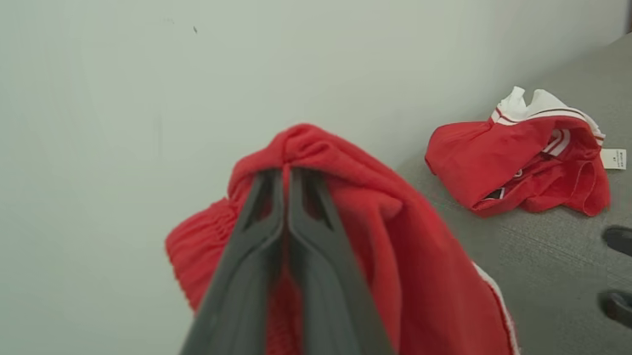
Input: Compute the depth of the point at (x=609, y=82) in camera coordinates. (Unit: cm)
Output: It's about 75.6 cm away.
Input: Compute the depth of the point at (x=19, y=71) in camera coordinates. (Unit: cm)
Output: It's about 41.5 cm away.
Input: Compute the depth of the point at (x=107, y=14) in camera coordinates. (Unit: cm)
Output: It's about 45.1 cm away.
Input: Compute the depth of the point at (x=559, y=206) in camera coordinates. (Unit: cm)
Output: It's about 49.6 cm away.
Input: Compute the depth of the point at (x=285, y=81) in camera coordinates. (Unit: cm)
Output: It's about 62.7 cm away.
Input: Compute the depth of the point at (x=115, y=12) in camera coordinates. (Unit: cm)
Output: It's about 45.5 cm away.
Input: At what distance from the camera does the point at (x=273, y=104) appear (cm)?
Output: 62.5 cm, roughly.
